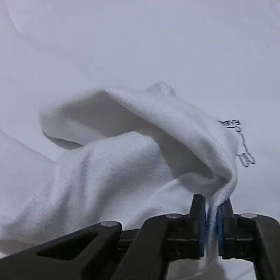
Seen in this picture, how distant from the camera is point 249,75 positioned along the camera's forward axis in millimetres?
303

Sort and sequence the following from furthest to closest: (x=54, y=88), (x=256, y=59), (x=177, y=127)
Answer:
(x=256, y=59) → (x=54, y=88) → (x=177, y=127)

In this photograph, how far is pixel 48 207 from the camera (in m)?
0.14

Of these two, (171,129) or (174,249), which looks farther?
(171,129)

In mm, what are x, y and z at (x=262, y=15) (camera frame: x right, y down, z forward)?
(183, -196, 404)

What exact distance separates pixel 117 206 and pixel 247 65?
0.24 metres

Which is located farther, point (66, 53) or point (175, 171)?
point (66, 53)

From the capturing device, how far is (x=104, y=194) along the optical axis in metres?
0.15

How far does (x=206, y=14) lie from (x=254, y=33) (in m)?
0.07

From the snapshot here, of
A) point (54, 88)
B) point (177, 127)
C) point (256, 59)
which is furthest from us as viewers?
point (256, 59)

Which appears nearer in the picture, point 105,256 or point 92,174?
point 105,256

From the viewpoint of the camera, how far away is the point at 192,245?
9.0 centimetres

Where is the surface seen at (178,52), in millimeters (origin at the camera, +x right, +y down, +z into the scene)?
(39, -93, 300)

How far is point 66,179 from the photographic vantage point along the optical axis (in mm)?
144

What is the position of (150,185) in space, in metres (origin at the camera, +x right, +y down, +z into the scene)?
(0.005, 0.024, 0.155)

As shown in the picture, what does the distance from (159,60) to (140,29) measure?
0.175 ft

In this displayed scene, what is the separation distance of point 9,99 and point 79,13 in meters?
0.14

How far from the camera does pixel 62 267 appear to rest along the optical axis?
0.225ft

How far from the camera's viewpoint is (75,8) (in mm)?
315

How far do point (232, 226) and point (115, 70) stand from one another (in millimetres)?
201

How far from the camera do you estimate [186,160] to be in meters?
0.15

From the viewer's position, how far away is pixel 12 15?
0.29 metres

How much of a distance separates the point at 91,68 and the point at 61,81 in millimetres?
32
